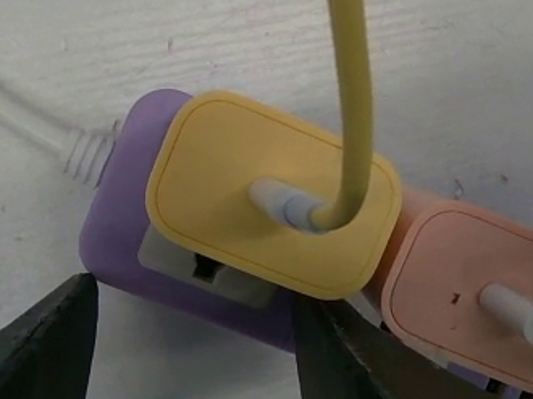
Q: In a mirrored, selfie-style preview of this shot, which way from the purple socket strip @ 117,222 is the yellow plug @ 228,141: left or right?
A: left
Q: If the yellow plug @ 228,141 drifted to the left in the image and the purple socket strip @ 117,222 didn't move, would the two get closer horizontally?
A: yes
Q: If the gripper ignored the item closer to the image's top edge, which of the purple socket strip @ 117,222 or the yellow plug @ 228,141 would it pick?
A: the purple socket strip
